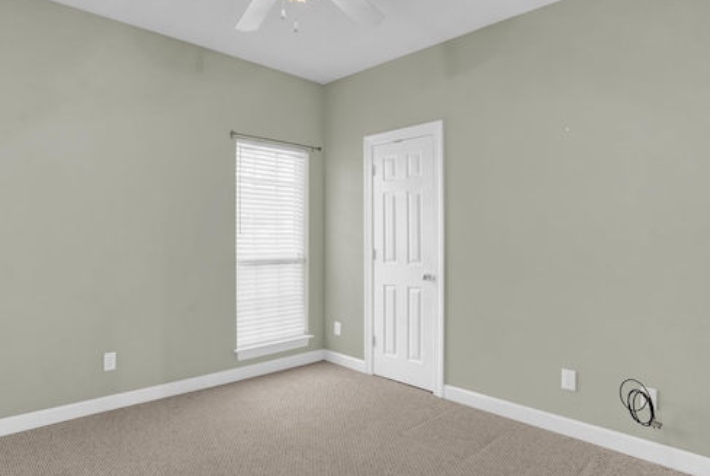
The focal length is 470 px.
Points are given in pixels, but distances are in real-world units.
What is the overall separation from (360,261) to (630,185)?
2.21m

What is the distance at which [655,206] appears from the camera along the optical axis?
2.81 m

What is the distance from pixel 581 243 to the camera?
3087mm

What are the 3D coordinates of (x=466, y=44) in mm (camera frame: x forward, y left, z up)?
(3626, -828, 1459)

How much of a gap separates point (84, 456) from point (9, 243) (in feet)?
4.51

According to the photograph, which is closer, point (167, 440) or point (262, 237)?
point (167, 440)

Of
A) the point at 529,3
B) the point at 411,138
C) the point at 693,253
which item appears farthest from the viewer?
the point at 411,138

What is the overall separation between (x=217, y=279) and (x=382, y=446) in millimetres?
1870

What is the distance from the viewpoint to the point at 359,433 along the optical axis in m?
2.99

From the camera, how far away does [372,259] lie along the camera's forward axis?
4270mm

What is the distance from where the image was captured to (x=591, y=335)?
305 cm

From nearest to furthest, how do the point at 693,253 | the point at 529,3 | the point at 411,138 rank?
1. the point at 693,253
2. the point at 529,3
3. the point at 411,138

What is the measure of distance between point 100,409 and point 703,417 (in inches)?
144

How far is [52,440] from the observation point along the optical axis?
2672mm

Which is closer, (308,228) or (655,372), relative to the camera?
(655,372)

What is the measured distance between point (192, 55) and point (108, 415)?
9.08 feet

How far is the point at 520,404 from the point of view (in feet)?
10.9

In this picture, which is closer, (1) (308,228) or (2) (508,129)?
(2) (508,129)

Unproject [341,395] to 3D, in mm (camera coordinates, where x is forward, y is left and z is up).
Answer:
(3673, 112, -1239)

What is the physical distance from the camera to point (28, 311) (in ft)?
9.21

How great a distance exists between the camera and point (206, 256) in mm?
3734

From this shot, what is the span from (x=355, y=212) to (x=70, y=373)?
104 inches

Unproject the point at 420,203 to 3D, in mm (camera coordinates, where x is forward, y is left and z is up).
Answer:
(3930, -527, 281)
